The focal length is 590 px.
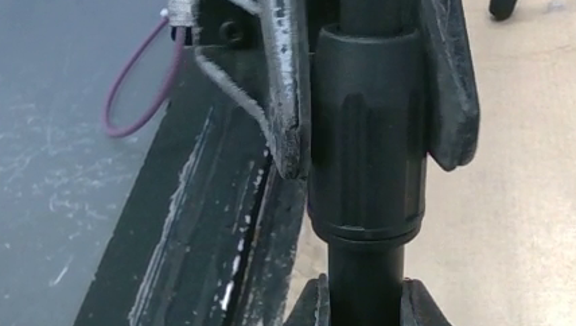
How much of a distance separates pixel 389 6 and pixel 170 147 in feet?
1.31

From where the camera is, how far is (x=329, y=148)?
0.11m

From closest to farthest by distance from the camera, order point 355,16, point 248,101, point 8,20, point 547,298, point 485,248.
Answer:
point 355,16, point 248,101, point 547,298, point 485,248, point 8,20

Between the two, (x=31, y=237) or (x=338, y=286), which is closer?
(x=338, y=286)

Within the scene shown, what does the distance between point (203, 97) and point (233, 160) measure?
0.09 metres

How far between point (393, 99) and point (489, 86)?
32.1 cm

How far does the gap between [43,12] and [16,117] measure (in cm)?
19.9

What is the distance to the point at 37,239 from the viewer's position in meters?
0.49

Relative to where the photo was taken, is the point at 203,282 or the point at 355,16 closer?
the point at 355,16

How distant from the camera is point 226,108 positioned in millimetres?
497

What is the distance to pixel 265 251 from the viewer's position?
1.309 ft

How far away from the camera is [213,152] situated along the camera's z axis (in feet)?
1.54

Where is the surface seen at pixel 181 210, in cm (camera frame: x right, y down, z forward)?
(-7.6, 3.5, 44.2)

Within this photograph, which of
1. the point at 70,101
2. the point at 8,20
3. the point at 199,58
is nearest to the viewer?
the point at 199,58

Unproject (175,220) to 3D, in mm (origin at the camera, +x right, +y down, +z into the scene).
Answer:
(-79, 41, 439)

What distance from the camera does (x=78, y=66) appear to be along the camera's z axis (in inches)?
25.16

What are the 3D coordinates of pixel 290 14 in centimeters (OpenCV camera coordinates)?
(0.1, -2.8, 11.0)

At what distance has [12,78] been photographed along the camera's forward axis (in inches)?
26.93

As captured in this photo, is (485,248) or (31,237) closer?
(485,248)

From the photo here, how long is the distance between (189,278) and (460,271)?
0.592ft

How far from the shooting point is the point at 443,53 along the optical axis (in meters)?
0.11

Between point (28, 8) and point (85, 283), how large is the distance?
1.593ft

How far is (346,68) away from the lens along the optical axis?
0.11m
